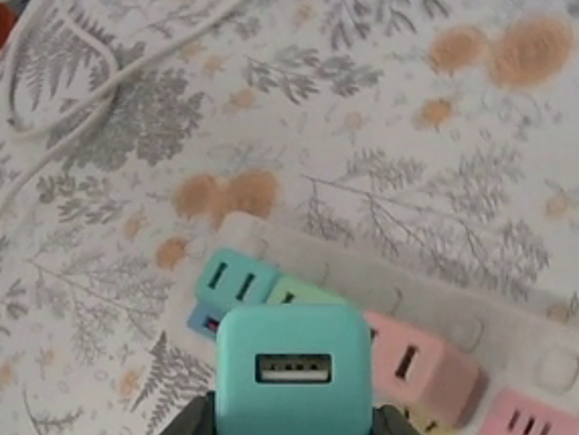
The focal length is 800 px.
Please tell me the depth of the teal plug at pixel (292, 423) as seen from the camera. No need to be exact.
12 cm

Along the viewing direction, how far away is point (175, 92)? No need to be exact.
55 cm

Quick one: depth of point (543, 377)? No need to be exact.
29 cm

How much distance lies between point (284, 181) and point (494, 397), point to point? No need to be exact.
20 cm

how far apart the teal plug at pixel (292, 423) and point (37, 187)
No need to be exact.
51 cm

